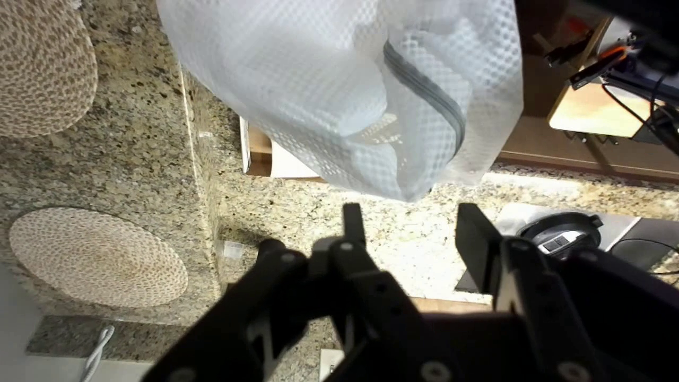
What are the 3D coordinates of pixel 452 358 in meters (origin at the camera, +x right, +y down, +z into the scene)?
(0.021, 0.032, 0.074)

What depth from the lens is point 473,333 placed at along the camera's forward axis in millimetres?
92

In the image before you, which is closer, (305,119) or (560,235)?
(305,119)

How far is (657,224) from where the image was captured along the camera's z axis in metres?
1.118

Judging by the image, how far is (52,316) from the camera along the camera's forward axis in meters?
1.082

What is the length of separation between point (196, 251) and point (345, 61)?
0.722 meters

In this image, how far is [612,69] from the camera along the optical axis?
739mm

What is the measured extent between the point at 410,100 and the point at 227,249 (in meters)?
0.929

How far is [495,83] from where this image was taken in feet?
0.860

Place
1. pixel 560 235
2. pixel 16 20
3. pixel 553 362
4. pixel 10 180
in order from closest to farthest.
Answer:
pixel 553 362 → pixel 16 20 → pixel 10 180 → pixel 560 235

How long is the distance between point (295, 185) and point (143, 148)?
340mm

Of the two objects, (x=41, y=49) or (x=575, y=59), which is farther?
(x=575, y=59)

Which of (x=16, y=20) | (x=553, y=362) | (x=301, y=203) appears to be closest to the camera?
(x=553, y=362)

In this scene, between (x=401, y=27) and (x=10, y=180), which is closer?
(x=401, y=27)

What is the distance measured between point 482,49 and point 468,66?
0.014 metres

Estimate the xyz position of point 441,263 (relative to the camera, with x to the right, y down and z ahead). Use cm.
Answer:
(29.5, 21.3, 115.8)

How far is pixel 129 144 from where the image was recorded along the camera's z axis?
67.7 cm

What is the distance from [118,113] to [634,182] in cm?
109.1

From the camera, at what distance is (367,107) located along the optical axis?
0.884 feet

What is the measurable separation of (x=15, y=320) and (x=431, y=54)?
4.239ft

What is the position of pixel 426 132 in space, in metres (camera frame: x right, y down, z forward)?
(0.058, -0.040, 0.264)

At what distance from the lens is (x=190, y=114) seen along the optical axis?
0.651 metres

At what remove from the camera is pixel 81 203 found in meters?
0.776
